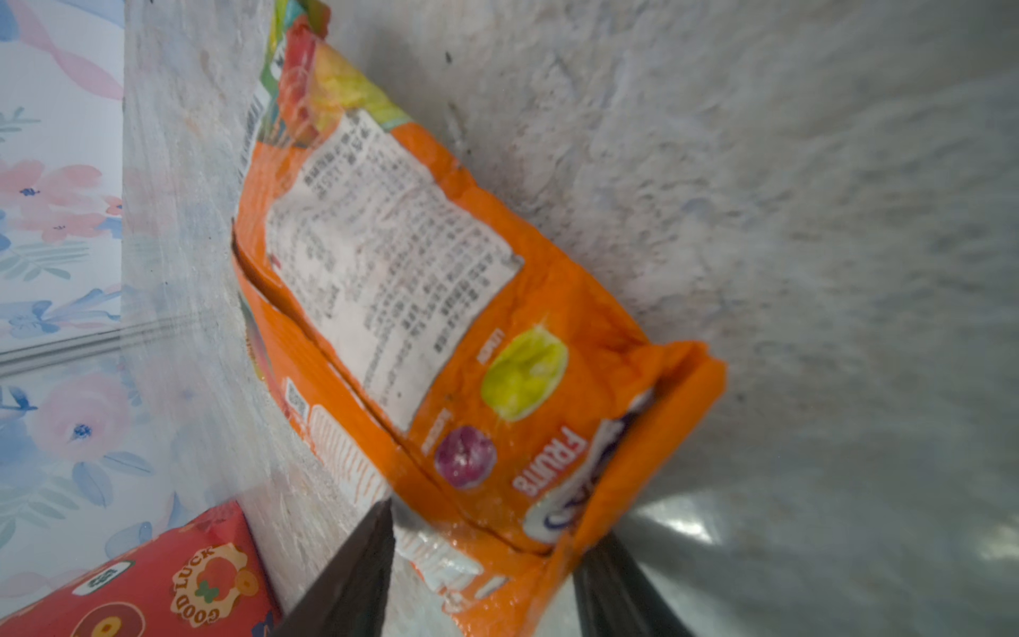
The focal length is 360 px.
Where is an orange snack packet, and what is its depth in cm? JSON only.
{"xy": [475, 390], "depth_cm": 7.1}
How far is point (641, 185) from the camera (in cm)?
6.9
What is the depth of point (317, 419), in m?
0.10
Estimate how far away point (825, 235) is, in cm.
5.5
